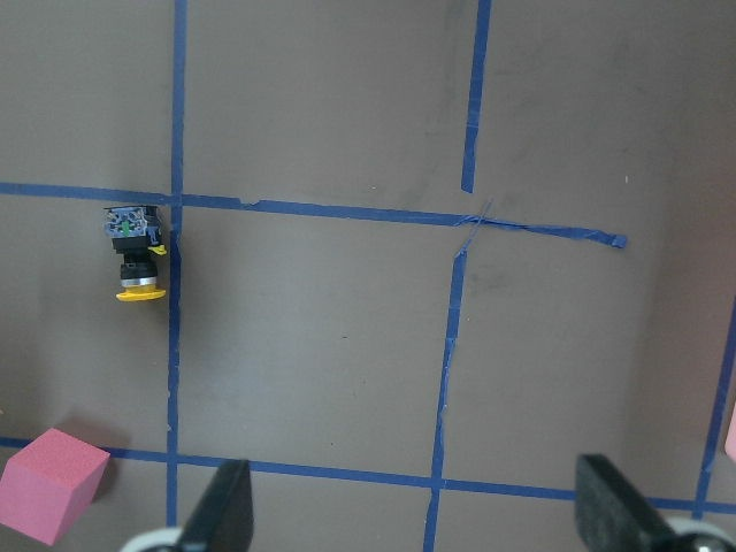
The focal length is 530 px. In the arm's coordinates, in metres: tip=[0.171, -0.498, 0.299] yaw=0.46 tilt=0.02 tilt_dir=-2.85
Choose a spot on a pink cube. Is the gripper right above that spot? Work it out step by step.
Pink cube: at (50, 482)
Going straight down, the gripper lands at: (395, 309)
Offset right in the image ~ -0.286 m
Offset up in the image ~ -0.129 m
Image right, in the arm's axes = (cos(yaw), sin(yaw)) = (cos(0.46), sin(0.46)) = (0.896, 0.444)
Image up, in the arm's axes = (-sin(yaw), cos(yaw)) = (-0.444, 0.896)
Move = offset right * image right + offset up * image up = -0.286 * (0.896, 0.444) + (-0.129) * (-0.444, 0.896) = (-0.199, -0.243) m
New position = tip + move = (0.171, -0.498) + (-0.199, -0.243) = (-0.028, -0.741) m
Distance to move = sqrt((-0.199)**2 + (-0.243)**2) = 0.314 m
Lined up (within 0.02 m)? 0.314 >= 0.02, so no
